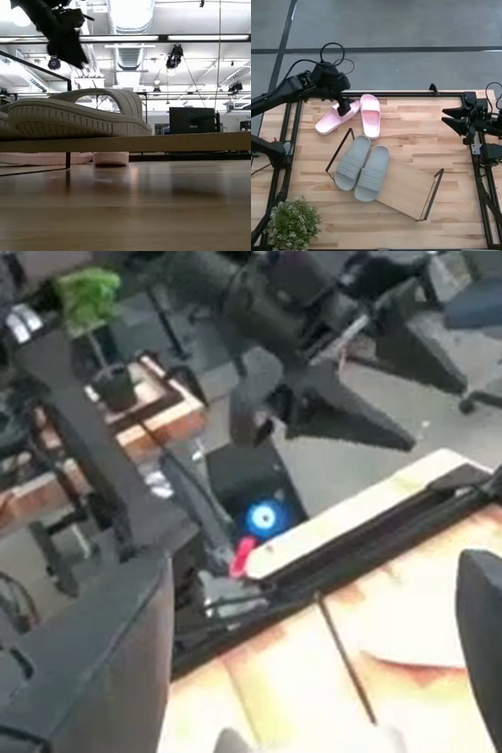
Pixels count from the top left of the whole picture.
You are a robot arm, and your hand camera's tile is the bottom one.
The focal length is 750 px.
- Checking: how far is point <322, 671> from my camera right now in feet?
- 2.4 feet
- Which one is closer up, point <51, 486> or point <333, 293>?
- Point <333, 293>
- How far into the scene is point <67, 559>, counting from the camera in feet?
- 9.8 feet
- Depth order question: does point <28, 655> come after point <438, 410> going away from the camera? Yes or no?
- No
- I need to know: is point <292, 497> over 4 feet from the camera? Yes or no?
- Yes
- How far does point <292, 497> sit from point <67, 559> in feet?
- 3.6 feet
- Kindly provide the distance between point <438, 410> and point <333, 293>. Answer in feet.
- 10.5 feet
